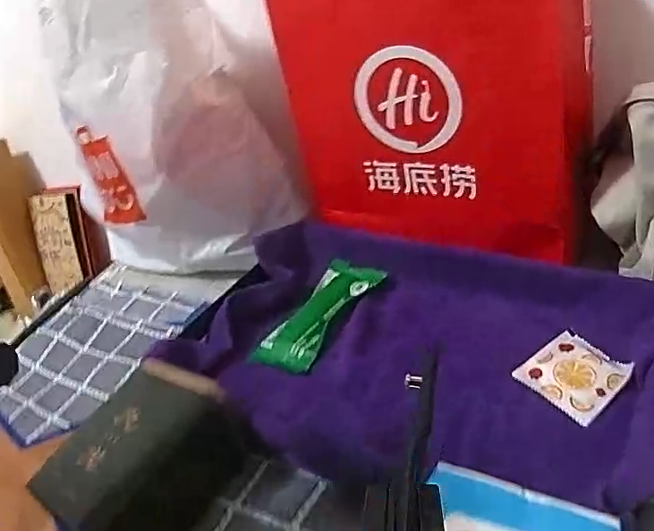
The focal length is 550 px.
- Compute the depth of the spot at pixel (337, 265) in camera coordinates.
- 19.0 inches
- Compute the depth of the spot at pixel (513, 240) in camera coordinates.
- 16.0 inches
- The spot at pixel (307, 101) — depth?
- 17.6 inches
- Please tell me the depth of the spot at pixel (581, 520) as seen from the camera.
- 7.5 inches
